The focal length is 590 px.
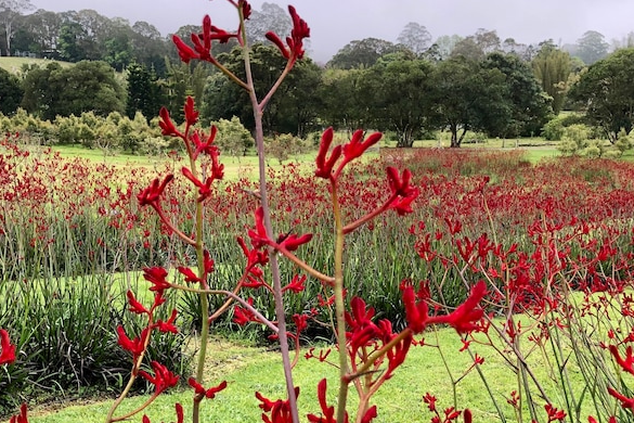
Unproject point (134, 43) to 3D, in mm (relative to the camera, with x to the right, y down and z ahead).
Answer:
(-17742, -16322, 56576)

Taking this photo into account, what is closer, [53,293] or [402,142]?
[53,293]

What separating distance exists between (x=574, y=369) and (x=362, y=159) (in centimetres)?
1364

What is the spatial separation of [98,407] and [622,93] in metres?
24.9

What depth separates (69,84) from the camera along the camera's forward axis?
2934 cm

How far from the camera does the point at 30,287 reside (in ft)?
12.6

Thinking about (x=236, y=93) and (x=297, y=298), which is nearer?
(x=297, y=298)

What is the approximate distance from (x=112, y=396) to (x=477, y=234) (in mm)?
3562

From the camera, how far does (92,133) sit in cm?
1992

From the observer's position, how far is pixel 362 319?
0.51 m

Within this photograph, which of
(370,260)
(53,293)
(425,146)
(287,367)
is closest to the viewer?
(287,367)

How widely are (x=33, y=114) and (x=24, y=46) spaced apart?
118 ft

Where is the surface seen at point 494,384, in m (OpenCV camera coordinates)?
(1.11, 1.09, 3.85)

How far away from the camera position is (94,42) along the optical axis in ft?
191

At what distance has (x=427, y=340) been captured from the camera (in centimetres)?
484

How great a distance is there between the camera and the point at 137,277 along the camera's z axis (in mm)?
4114

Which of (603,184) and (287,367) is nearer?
(287,367)

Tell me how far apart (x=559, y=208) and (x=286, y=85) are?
69.0 ft

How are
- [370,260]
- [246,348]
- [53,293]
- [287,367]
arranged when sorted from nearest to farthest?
[287,367]
[53,293]
[246,348]
[370,260]

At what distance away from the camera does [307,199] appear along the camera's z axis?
7036 mm

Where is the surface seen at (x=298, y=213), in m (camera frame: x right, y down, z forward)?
(-0.22, 0.02, 6.88)

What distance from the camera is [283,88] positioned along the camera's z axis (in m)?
28.2

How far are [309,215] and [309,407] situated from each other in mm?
3617
